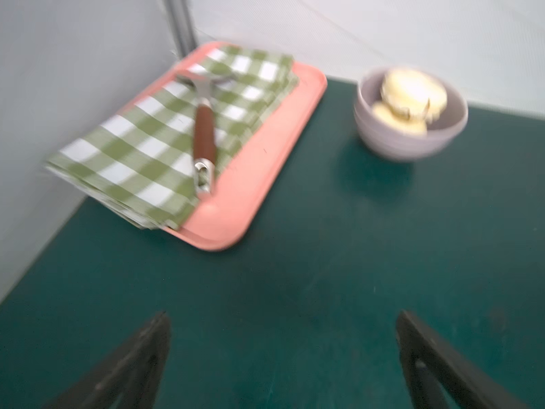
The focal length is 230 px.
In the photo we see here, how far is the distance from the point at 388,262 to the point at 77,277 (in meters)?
0.275

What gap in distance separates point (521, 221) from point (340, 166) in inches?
7.52

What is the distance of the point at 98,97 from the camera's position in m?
0.304

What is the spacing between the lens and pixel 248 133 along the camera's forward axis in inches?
10.89

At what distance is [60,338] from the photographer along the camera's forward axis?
18.4 centimetres

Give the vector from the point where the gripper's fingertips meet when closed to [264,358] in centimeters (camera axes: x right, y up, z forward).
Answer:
(-1.0, -5.9, 7.7)

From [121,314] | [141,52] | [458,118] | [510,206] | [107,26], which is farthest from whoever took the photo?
[141,52]

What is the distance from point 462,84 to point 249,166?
339mm

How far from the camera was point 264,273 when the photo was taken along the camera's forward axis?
205mm

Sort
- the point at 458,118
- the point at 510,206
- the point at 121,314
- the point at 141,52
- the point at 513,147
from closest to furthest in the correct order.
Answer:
the point at 121,314
the point at 458,118
the point at 510,206
the point at 513,147
the point at 141,52

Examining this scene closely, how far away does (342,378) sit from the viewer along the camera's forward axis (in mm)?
165

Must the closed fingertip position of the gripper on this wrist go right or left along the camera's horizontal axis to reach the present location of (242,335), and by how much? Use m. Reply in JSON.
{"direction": "left", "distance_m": 0.028}

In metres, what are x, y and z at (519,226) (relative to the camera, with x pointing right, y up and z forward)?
(0.251, -0.021, 0.221)

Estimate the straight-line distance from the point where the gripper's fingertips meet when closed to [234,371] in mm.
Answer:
103

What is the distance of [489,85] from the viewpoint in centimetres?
31.1

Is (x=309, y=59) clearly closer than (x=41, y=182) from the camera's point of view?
No

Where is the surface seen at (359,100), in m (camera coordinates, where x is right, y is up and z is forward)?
(0.092, 0.103, 0.234)

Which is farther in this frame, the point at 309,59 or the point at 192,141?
the point at 309,59

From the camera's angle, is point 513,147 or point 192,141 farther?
point 513,147

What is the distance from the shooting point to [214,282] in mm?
202

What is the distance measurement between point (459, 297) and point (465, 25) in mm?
313

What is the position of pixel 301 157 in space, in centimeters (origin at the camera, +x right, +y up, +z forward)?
(3.5, 5.3, 27.2)

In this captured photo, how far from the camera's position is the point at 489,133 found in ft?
0.957

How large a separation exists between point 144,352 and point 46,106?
30.1 centimetres

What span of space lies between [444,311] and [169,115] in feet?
1.127

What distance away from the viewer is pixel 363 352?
17.3 cm

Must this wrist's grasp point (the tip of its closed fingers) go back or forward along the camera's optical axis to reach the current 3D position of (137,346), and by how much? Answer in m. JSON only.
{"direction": "back", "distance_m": 0.018}
